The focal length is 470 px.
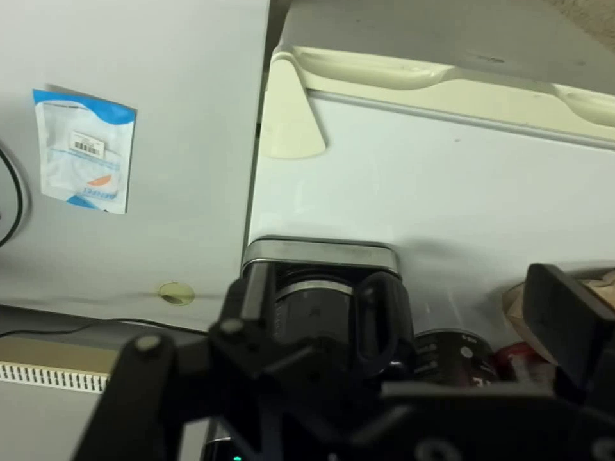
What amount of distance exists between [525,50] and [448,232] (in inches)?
9.48

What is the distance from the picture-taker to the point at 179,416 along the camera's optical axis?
0.111 meters

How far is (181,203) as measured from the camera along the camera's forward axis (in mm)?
776

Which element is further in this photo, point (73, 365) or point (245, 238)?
point (73, 365)

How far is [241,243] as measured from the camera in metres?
0.824

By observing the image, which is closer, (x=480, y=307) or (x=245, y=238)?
(x=480, y=307)

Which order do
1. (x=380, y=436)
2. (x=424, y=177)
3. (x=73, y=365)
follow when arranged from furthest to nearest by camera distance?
(x=73, y=365) → (x=424, y=177) → (x=380, y=436)

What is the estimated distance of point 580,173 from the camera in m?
0.517

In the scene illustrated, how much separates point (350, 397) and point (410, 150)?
46.2 centimetres

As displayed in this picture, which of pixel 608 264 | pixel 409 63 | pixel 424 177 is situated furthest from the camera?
pixel 608 264

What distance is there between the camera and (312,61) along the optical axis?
481mm

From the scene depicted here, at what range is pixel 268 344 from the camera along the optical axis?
0.364 feet

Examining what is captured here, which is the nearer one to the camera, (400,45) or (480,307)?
(400,45)

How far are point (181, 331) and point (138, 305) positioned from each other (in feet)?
0.348

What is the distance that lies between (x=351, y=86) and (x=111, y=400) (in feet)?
1.430

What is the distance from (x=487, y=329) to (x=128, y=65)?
0.628 meters

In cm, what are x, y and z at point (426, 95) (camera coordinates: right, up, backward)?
(12.3, 14.0, -48.3)

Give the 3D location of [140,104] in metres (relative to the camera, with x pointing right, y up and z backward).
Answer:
(-0.235, 0.178, -0.666)

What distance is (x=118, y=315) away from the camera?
974mm

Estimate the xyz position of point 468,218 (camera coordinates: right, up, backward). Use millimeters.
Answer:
(196, 14, -571)

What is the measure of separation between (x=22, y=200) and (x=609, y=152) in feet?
2.784

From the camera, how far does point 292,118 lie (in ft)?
1.619

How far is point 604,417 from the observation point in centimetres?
7.8
